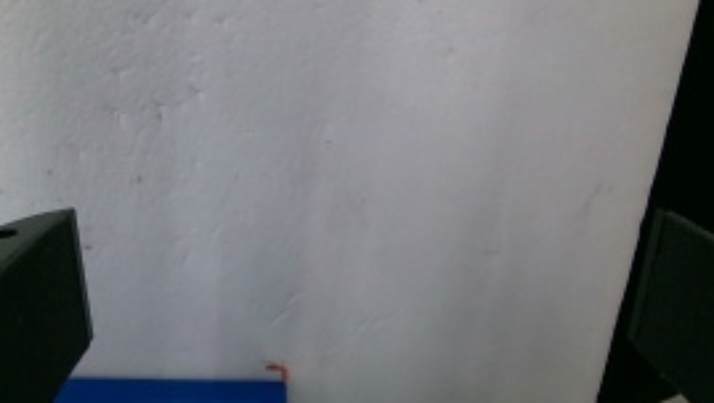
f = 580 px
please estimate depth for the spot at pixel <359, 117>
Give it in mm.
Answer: Around 214mm.
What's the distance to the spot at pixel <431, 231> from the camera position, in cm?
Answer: Roughly 23.2cm from the viewpoint.
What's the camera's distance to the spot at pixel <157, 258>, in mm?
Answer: 219mm or so.
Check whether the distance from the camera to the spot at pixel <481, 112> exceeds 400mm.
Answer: Nope.
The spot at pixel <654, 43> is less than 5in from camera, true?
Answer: Nope.
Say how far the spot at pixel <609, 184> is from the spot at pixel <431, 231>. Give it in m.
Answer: They're about 0.072m apart.
